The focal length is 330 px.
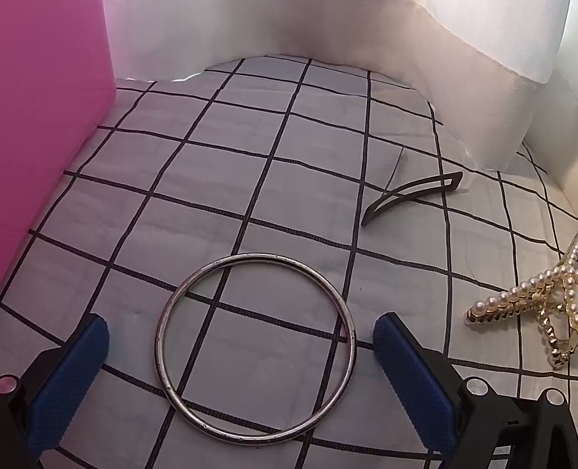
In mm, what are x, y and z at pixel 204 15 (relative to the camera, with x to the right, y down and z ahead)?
(-51, -146, 177)

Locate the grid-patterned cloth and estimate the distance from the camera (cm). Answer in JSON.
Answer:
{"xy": [240, 167], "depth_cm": 15.5}

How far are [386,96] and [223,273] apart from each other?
0.166 meters

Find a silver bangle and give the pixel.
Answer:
[255, 348]

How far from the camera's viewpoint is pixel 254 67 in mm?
211

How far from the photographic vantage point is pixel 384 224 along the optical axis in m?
0.146

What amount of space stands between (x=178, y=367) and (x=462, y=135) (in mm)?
200

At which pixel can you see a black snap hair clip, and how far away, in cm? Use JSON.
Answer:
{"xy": [409, 194], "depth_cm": 15.6}

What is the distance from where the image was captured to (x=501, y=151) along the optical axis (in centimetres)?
16.8

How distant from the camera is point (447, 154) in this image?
181 mm

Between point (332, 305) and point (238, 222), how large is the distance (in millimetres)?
52

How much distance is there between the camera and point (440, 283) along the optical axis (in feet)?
0.436

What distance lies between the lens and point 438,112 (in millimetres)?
197

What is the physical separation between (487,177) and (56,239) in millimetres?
240

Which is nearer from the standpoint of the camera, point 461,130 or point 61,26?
point 61,26

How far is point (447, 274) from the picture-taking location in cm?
13.6

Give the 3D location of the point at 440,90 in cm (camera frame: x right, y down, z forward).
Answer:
(10.2, -9.1, 18.2)

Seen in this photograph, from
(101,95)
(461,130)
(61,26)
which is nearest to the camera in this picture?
(61,26)

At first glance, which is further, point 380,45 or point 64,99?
point 380,45

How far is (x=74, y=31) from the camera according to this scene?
106 millimetres
